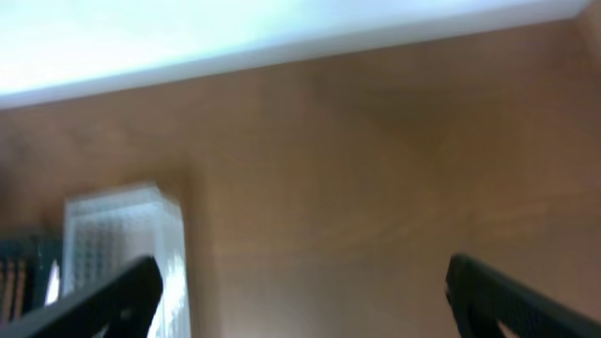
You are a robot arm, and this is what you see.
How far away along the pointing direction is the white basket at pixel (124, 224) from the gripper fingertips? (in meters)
0.290 m.

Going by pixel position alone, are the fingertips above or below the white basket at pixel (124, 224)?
Below.

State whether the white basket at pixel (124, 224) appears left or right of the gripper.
Left.

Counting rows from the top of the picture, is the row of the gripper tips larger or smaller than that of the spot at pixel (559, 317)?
Smaller.

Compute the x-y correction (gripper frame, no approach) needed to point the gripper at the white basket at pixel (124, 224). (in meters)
0.253 m to the left; 0.186 m down.

